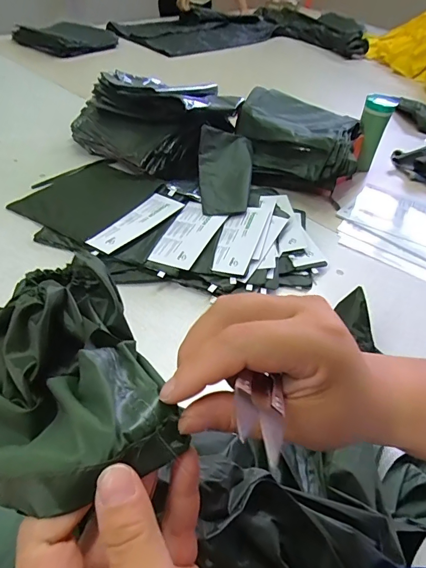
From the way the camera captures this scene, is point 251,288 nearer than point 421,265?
Yes

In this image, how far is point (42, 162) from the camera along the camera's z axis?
0.968 meters

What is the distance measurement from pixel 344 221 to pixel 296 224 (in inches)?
5.26

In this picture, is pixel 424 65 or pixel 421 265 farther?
pixel 424 65

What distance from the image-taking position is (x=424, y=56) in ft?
7.325

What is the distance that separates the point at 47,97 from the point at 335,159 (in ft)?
2.893

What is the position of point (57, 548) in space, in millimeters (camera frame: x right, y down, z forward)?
(-56, 95, 142)

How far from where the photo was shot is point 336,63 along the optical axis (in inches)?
82.26

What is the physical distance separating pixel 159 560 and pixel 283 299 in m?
0.114

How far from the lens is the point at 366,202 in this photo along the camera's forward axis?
3.474 ft

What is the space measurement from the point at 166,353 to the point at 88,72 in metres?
1.385

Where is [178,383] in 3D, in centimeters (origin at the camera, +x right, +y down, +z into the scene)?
(-1.5, 4.2, 17.0)

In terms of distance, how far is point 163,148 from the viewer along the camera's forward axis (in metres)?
0.903

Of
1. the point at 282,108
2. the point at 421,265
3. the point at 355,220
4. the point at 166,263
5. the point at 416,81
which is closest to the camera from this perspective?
the point at 166,263

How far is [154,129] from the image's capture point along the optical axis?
37.24 inches

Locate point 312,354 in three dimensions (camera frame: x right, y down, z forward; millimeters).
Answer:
(42, 30, 168)

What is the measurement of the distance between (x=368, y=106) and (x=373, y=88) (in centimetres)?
137.7

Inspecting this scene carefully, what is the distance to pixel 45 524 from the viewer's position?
0.144 metres

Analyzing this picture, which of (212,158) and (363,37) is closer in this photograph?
(212,158)

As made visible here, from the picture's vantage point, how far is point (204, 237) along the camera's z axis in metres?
0.773

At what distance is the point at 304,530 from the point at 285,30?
232.5 cm

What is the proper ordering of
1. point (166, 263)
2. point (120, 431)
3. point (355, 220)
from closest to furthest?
1. point (120, 431)
2. point (166, 263)
3. point (355, 220)

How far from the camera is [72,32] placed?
5.438 ft
